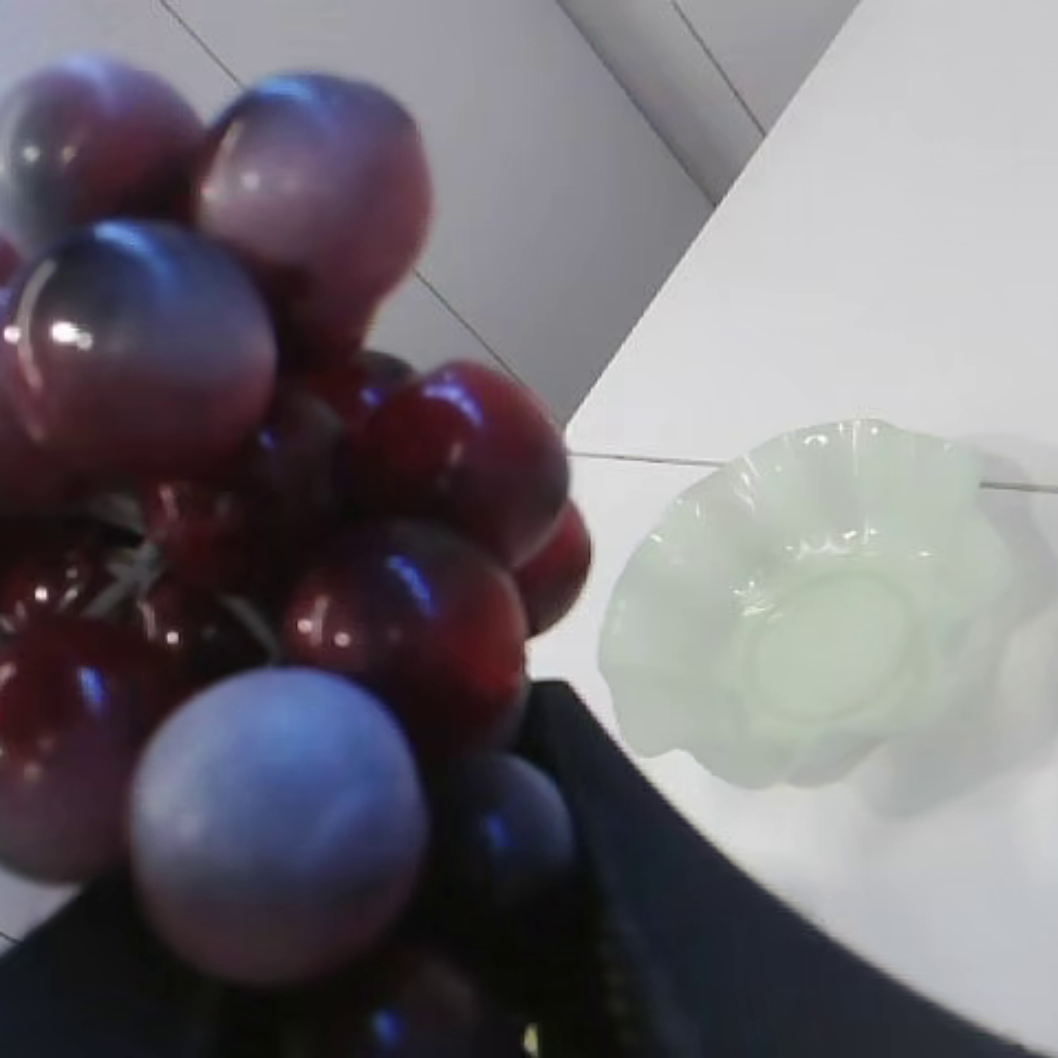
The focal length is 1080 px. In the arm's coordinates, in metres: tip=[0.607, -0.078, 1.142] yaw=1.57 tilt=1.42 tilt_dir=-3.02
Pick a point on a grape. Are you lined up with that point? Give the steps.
Grape: at (276, 794)
Where the gripper would land, going straight down: below the image
Offset right in the image ≈ 0.017 m
Offset up in the image ≈ -0.041 m, ignoring height (the point only appears above the landing spot because of the viewpoint)
Image right, in the arm's axes = (cos(yaw), sin(yaw)) = (cos(1.57), sin(1.57)) = (0.001, 1.000)
Image up, in the arm's axes = (-sin(yaw), cos(yaw)) = (-1.000, 0.001)
Move = offset right × image right + offset up × image up = 0.017 × (0.001, 1.000) + (-0.041) × (-1.000, 0.001) = (0.041, 0.017) m
Target = tip + move = (0.607, -0.078) + (0.041, 0.017) = (0.648, -0.061) m
Distance to move = √(0.041² + 0.017²) = 0.044 m
Lined up (within 0.02 m)? 0.044 ≥ 0.02, so no
